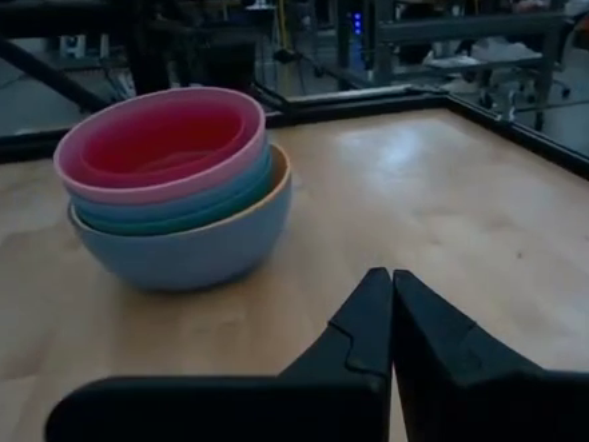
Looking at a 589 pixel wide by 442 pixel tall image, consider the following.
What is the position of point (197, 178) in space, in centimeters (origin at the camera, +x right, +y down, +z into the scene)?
(-6.1, -2.7, 28.8)

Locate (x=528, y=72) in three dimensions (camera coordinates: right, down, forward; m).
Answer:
(1.671, -1.062, 2.953)

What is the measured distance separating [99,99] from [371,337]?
651 millimetres

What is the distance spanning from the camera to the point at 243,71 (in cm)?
64.8

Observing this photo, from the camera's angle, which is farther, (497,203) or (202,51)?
(202,51)

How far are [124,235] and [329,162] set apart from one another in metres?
0.323

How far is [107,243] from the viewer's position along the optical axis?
0.992 feet

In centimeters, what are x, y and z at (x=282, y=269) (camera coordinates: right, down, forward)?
(-0.9, 4.1, 37.4)

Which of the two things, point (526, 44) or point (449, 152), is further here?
point (526, 44)

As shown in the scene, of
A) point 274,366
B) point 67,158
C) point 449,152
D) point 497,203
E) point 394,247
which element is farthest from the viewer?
point 449,152

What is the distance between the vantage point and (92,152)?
0.347 m

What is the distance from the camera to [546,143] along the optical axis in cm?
52.2

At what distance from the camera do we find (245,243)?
324 millimetres

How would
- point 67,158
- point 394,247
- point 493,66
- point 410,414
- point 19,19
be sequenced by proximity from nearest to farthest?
point 410,414, point 67,158, point 394,247, point 19,19, point 493,66

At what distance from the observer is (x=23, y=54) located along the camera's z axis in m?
0.588

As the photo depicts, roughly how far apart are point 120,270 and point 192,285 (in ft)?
0.165

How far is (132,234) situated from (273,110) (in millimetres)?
453

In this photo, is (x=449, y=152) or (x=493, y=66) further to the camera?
(x=493, y=66)

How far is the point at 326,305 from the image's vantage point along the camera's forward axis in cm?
32.8

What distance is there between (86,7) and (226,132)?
2.126 feet

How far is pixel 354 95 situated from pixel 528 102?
2846 mm

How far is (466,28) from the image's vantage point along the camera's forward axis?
239.3 cm

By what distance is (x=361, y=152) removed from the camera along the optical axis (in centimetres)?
59.5
